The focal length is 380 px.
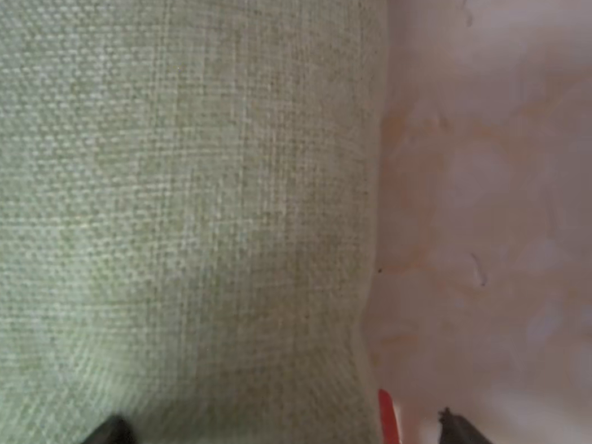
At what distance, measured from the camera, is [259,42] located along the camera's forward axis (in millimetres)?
87

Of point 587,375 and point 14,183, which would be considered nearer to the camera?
point 14,183

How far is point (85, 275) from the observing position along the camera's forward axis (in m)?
0.078

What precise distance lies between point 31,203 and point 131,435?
0.175ft

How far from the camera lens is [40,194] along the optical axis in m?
0.079

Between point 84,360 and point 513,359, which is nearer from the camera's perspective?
point 84,360

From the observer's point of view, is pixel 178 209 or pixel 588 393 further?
pixel 588 393

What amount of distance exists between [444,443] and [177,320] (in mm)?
72

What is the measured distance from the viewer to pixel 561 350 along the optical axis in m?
0.131

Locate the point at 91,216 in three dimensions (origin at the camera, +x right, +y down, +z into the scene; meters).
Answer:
(-0.043, -0.001, 0.078)

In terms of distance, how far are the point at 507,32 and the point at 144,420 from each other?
181 mm

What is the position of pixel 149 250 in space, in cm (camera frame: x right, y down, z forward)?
(-3.1, 0.6, 7.8)

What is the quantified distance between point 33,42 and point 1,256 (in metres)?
0.044

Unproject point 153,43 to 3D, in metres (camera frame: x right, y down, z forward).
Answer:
(-0.031, -0.036, 0.081)

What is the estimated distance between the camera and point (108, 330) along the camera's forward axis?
0.259 feet

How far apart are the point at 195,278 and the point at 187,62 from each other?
0.043 meters

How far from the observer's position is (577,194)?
0.138m

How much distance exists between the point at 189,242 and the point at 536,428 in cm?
13.0

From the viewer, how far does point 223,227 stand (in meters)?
0.080

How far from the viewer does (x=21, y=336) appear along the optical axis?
3.23 inches

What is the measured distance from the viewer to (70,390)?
8.3cm
